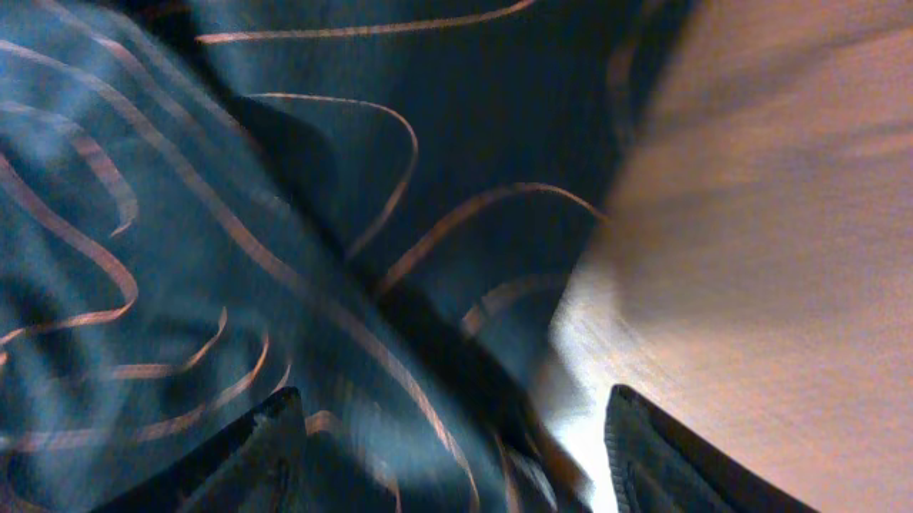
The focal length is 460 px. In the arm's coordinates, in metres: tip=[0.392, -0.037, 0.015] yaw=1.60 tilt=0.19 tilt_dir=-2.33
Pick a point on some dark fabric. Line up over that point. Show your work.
Dark fabric: pixel (300, 214)
Going straight down, the gripper lands at: (467, 352)
Error right in the picture ≈ -0.045 m
Error up in the picture ≈ 0.035 m
Picture right, in the arm's axes = (cos(yaw), sin(yaw)) = (cos(1.60), sin(1.60)) = (-0.029, 1.000)
Picture up, in the arm's axes = (-sin(yaw), cos(yaw)) = (-1.000, -0.029)
Move = error right × picture right + error up × picture up = -0.045 × (-0.029, 1.000) + 0.035 × (-1.000, -0.029) = (-0.034, -0.046) m
Goal = tip + move = (0.392, -0.037) + (-0.034, -0.046) = (0.358, -0.083) m
Length of the move = √((-0.034)² + (-0.046)²) = 0.057 m
Already lined up (within 0.02 m)? 0.057 ≥ 0.02, so no
